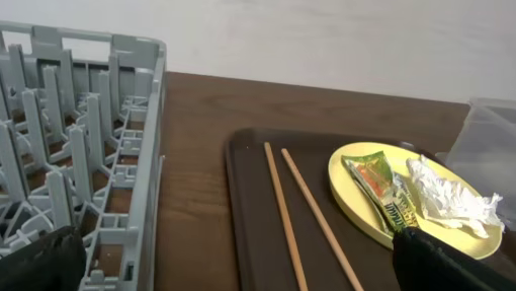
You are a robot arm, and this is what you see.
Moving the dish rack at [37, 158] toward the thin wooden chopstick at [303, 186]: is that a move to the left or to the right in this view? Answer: right
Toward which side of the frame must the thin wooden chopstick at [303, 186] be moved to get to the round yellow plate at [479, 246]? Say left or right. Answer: right
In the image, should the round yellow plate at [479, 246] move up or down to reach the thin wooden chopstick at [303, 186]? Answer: up
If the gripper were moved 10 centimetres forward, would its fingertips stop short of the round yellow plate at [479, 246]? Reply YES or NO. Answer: YES
